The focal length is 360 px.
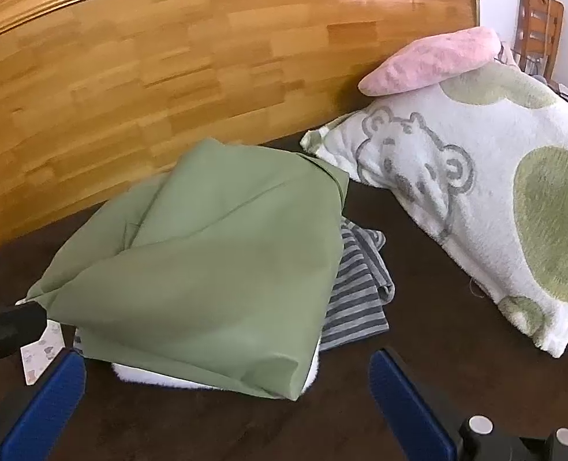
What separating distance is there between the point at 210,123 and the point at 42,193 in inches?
14.08

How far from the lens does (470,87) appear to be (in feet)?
1.822

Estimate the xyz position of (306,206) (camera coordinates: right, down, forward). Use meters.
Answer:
(0.026, -0.028, 0.412)

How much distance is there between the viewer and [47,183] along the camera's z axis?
0.551 meters

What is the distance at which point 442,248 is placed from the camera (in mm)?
582

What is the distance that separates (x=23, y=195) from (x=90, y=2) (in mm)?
375

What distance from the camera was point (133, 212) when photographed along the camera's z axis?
0.386m

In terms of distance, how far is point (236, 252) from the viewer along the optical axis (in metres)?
0.345

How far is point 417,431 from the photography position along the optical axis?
0.267 ft

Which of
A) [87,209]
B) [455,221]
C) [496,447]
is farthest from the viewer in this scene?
[87,209]

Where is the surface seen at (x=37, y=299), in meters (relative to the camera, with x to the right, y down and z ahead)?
(-0.208, 0.058, 0.248)

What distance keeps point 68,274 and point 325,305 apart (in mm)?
244

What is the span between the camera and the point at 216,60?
0.610 metres

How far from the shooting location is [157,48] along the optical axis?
1.774 ft

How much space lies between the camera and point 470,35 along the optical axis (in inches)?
21.83

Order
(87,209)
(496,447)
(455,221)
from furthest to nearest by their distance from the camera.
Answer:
(87,209) → (455,221) → (496,447)

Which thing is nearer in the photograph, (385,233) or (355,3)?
(385,233)

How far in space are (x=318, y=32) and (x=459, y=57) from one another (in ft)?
1.005

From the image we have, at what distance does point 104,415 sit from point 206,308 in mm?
258

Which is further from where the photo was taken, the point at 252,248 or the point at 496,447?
the point at 252,248

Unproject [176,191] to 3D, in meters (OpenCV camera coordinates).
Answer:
(-0.119, -0.045, 0.384)

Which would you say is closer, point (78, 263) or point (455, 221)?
point (78, 263)

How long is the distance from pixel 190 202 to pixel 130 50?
1.138 ft
